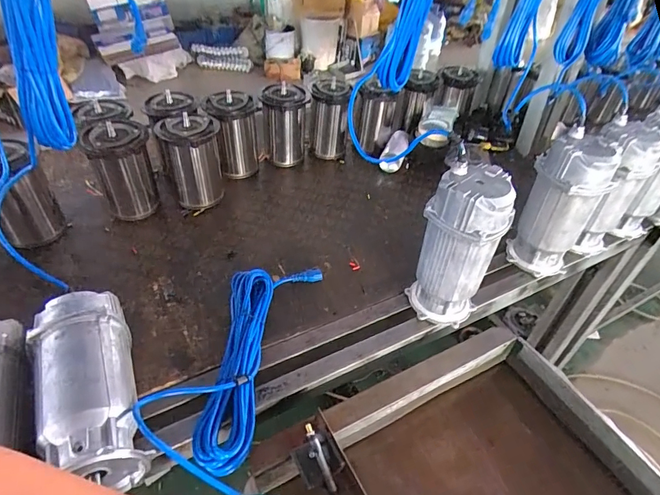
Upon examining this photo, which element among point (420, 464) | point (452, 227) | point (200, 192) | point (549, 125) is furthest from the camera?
point (549, 125)

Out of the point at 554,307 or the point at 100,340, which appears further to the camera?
the point at 554,307

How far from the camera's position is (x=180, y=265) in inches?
36.28

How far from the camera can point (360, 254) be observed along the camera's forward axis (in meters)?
0.98

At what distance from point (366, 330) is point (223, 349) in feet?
0.89

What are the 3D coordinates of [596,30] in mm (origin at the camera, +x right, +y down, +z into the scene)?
(716, -584, 1112)

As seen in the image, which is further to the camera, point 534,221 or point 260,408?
point 534,221

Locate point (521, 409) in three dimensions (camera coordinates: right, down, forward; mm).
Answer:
(389, 330, 851)

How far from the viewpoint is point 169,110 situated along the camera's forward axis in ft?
3.34

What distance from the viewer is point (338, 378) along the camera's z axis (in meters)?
0.75

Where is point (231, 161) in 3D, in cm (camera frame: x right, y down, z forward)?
(-27.9, -24.5, 117.4)

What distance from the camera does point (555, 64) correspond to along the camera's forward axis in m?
1.18

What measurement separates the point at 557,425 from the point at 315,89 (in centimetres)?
98.6

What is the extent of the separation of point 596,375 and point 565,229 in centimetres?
119.8

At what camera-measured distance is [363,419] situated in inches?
27.05

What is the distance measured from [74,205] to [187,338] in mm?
570

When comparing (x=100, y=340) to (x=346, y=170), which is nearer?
(x=100, y=340)

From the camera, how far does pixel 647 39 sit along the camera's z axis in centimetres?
122.0

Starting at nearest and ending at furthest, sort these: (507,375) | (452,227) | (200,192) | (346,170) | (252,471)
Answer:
(252,471) → (452,227) → (507,375) → (200,192) → (346,170)

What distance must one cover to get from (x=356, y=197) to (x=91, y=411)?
0.86m

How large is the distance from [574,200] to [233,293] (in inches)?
27.20

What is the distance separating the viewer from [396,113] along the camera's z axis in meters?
1.30

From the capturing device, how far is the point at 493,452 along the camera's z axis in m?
0.82
